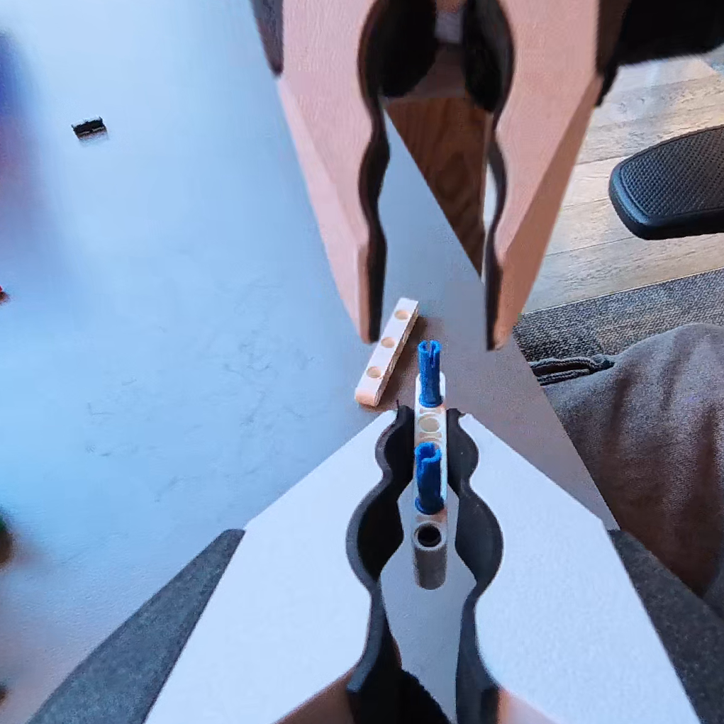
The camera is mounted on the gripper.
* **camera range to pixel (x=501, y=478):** 10.5 centimetres
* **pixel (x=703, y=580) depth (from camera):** 30.2 centimetres
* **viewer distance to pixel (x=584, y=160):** 168.8 centimetres
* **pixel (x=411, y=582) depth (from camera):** 16.8 centimetres
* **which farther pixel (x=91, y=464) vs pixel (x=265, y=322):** Pixel (x=265, y=322)
